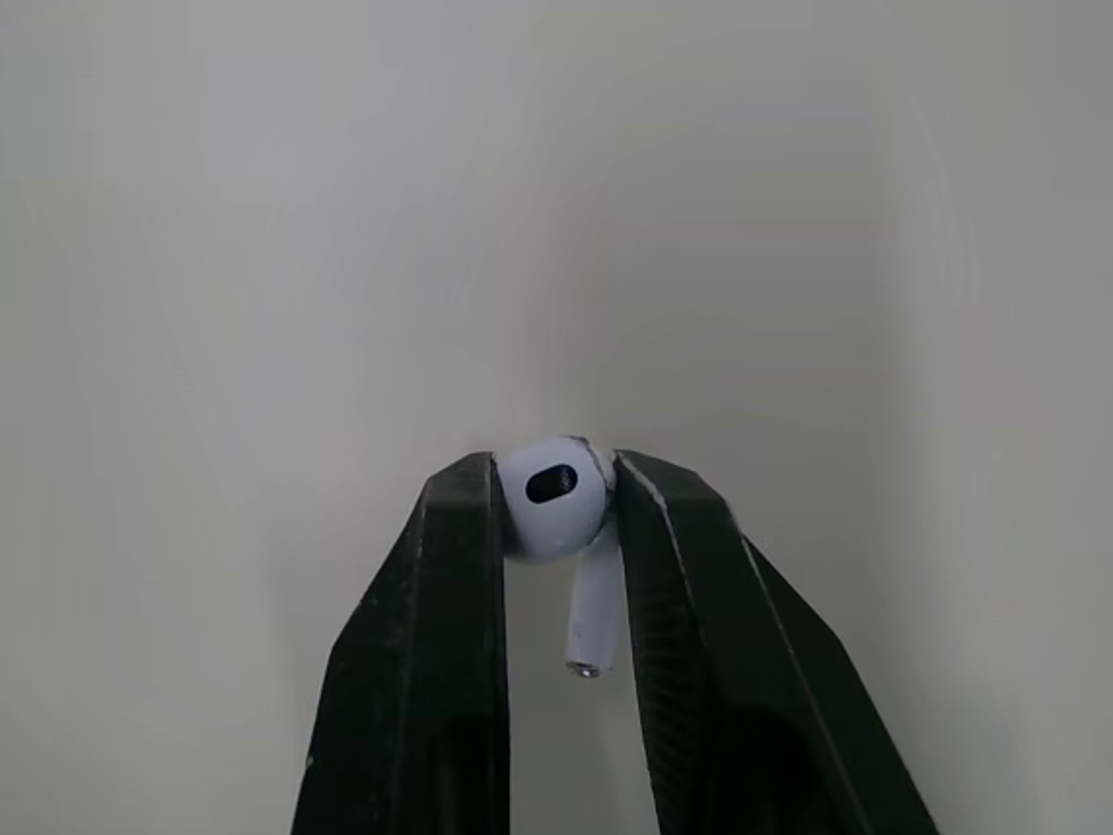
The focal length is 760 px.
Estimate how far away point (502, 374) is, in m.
0.103
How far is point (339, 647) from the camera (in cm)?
6.7
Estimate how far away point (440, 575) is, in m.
0.071
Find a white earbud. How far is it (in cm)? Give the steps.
Position in the image: (555, 483)
Endpoints: (551, 441), (587, 675)
Apparent span = sqrt((587 - 551)**2 + (675 - 441)**2) = 237 px
True span ~ 3.1 cm
Depth = focal length * true span / apparent span = 760 * 3.1 / 237 = 9.9 cm
